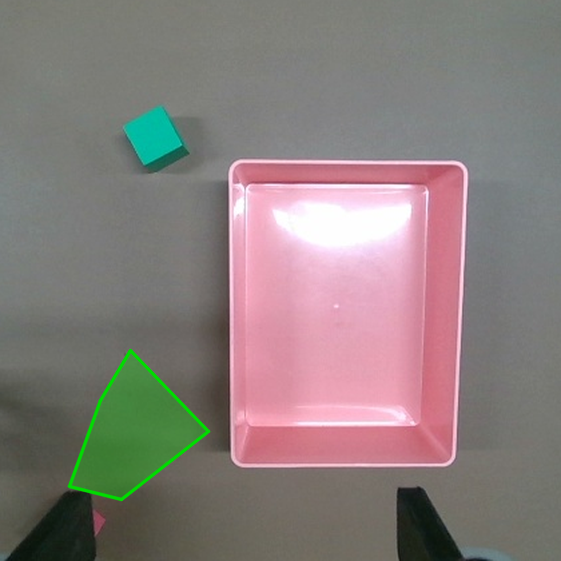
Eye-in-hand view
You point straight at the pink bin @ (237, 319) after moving 3 cm to the left and 0 cm up.
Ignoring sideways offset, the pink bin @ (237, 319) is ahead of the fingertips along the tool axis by 40 cm.
